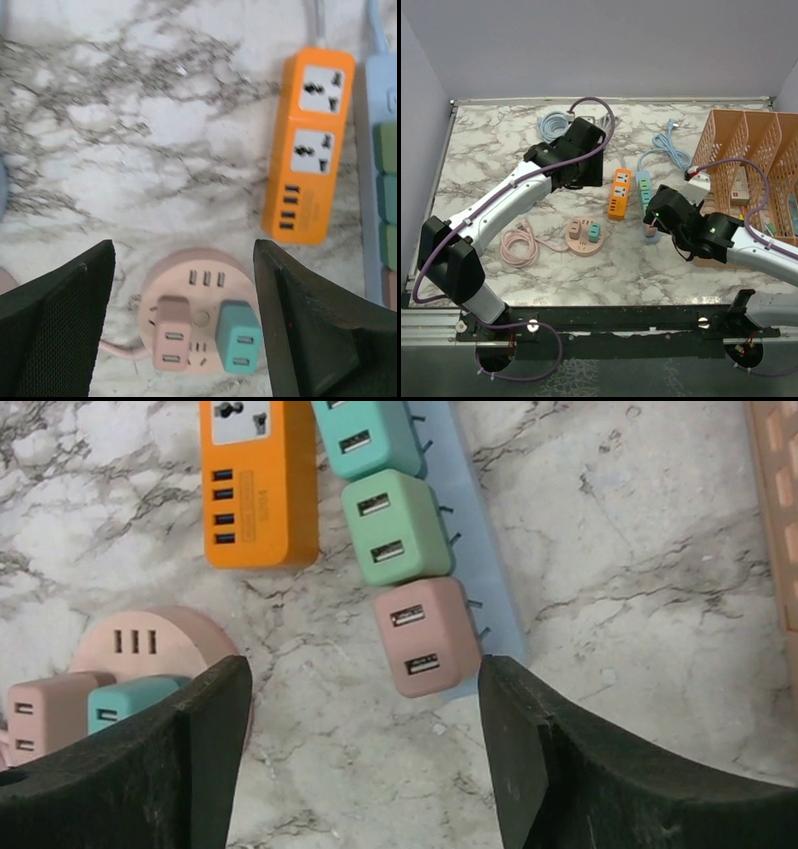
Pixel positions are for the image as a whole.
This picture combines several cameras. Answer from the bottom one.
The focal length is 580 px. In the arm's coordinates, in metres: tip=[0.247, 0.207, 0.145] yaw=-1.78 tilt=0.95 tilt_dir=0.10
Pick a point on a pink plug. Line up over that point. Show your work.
Pink plug: at (425, 636)
Where the gripper would land: (437, 650)
Offset right in the picture: about -0.004 m
Offset up in the picture: about 0.004 m
Picture right, in the arm's axes = (cos(yaw), sin(yaw)) = (cos(-1.78), sin(-1.78)) = (-0.208, -0.978)
Picture up, in the arm's axes = (-sin(yaw), cos(yaw)) = (0.978, -0.208)
Move = offset right * picture right + offset up * picture up = -0.004 * (-0.208, -0.978) + 0.004 * (0.978, -0.208) = (0.005, 0.003) m
New position = tip + move = (0.247, 0.207) + (0.005, 0.003) = (0.252, 0.210) m
Length of the move = sqrt(0.005^2 + 0.003^2) = 0.006 m
Lined up to begin with (within 0.02 m)? 0.006 < 0.02, so yes
